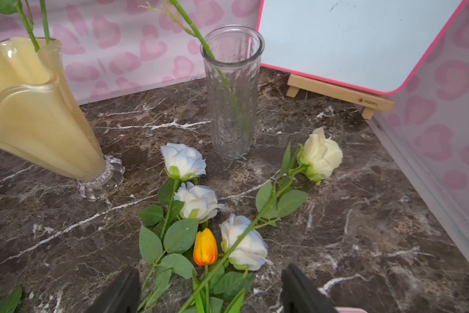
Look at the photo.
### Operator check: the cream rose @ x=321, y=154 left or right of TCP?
right

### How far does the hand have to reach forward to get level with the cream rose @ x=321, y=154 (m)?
approximately 0.233 metres

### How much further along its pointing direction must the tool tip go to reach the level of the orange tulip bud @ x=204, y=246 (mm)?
approximately 146 millimetres

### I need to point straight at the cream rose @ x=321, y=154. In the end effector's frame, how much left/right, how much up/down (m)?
right 0.176 metres / down 0.052 metres

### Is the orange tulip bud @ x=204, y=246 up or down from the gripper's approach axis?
down

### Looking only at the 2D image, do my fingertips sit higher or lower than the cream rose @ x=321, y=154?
lower

